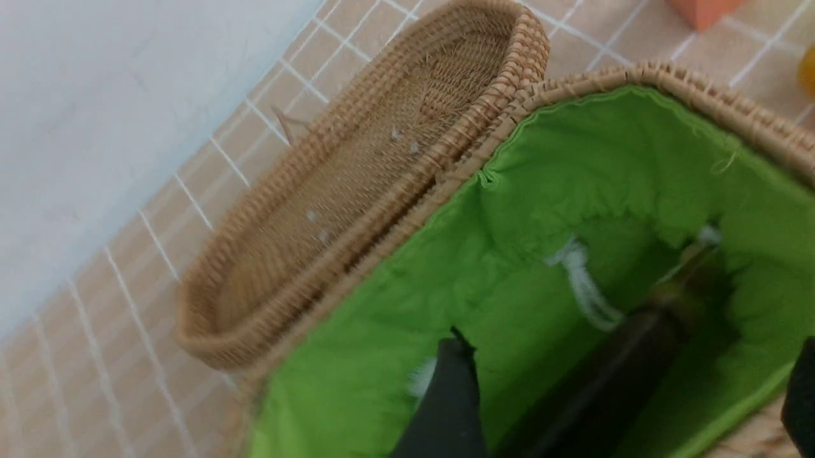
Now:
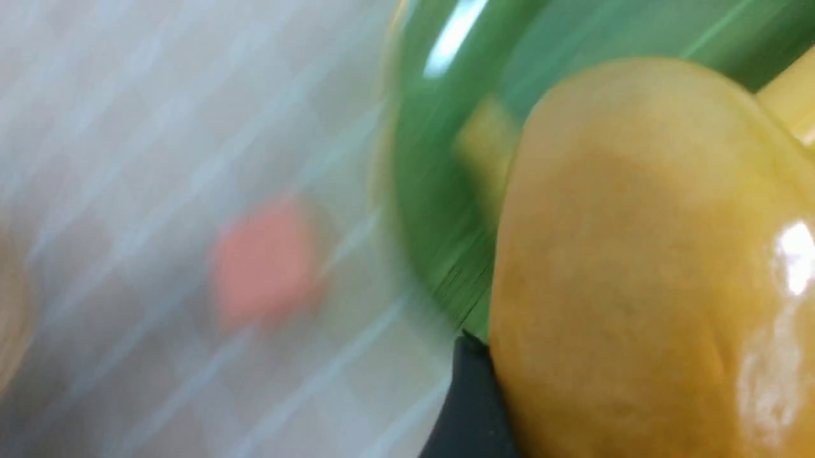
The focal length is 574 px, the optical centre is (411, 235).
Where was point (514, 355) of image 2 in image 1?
moved
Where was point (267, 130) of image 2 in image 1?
out of view
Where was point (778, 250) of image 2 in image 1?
out of view
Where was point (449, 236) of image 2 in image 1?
out of view
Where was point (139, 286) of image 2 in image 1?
[570, 45]
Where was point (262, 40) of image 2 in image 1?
out of view
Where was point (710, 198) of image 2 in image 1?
out of view
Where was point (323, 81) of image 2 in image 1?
out of view
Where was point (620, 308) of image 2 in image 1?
out of view
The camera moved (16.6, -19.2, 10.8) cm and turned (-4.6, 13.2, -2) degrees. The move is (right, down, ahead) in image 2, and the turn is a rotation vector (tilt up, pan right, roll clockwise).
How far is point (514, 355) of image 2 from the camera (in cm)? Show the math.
Same point in image 1: it moved, so can't triangulate
Estimated depth ≈ 9.6 cm
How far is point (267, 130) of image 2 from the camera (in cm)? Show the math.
Same point in image 1: out of view, so can't triangulate
Estimated depth ≈ 31.4 cm
